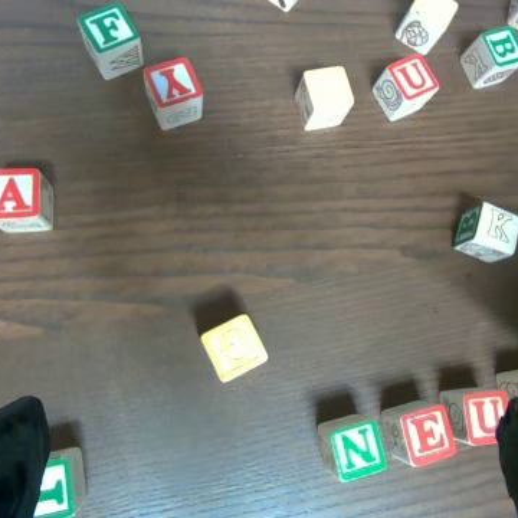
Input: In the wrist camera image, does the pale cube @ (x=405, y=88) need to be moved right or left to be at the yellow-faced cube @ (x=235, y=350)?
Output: left
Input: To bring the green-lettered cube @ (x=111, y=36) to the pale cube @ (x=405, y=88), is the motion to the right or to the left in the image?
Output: right
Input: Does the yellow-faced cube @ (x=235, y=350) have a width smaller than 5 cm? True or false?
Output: true
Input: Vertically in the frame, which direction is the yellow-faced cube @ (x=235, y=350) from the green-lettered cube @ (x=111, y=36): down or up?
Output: down
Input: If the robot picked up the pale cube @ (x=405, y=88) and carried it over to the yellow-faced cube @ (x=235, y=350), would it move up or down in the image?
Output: down
